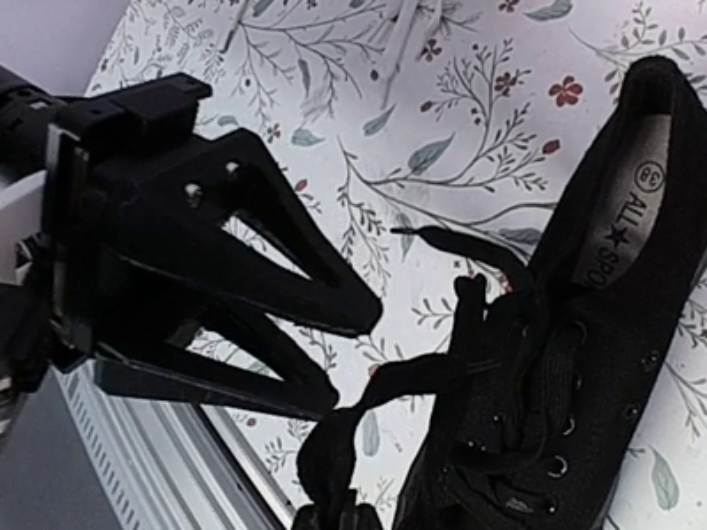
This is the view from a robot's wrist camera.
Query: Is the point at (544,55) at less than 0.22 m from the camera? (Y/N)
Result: N.
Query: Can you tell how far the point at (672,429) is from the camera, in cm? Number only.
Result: 22.0
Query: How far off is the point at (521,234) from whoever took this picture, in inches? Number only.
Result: 11.1
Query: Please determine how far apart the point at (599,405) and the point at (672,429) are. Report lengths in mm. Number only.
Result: 49
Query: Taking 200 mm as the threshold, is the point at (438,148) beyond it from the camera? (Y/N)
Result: Y.
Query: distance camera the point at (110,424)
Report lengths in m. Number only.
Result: 0.489
